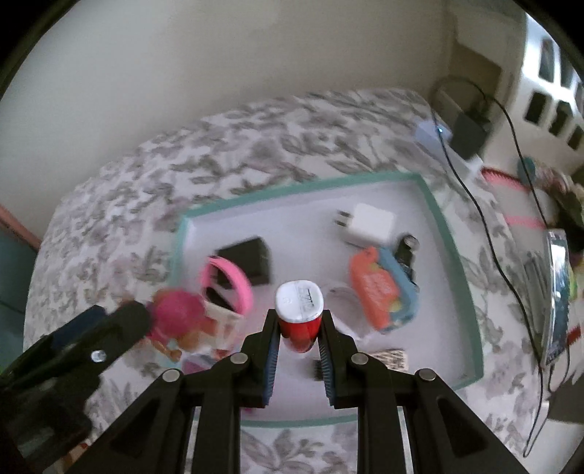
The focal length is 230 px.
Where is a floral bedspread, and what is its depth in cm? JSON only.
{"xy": [106, 247], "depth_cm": 30.3}
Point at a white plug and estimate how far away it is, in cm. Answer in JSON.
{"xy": [369, 226], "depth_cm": 20.4}
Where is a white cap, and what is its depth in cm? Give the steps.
Position in the image: (299, 300)
Edges: (275, 301), (323, 301)
Apparent size = 323 - 275 = 48 px
Actual size ~ 2.0 cm
Depth = focal length * actual size / apparent size = 230 * 2.0 / 48 = 9.6 cm
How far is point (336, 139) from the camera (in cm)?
30.2
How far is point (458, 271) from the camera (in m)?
0.178
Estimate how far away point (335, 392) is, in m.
0.066
